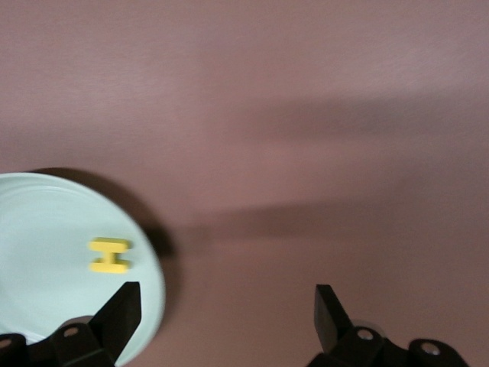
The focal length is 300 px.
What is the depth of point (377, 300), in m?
0.285
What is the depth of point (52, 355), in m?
0.096
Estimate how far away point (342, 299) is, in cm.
28.4
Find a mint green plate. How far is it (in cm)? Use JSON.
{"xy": [46, 222], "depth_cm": 25.7}
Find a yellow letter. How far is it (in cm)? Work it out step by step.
Pixel: (110, 254)
Edges: (107, 272), (109, 238)
Size in the image = √((109 − 107)² + (272 − 238)²) = 34 px
Physical size ≈ 3.1 cm
Depth = focal length × physical size / size in the image = 300 × 3.1 / 34 = 27.4 cm
